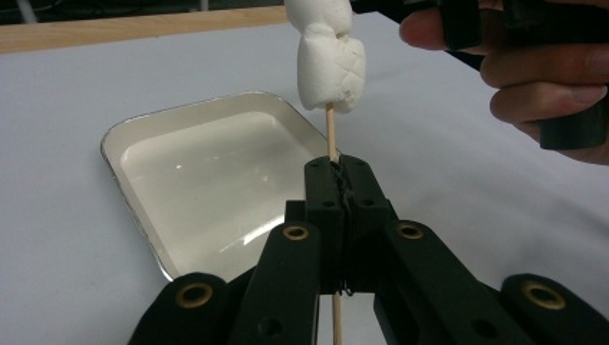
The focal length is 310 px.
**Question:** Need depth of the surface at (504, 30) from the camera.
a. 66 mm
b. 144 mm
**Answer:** b.

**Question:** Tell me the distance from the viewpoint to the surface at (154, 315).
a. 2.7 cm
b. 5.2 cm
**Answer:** b.

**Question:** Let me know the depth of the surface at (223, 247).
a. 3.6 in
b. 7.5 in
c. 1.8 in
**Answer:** b.

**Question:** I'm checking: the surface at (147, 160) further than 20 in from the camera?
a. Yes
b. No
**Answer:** b.

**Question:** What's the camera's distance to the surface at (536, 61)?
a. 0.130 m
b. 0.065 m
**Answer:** a.

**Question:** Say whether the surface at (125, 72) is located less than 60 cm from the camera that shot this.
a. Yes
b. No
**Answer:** a.

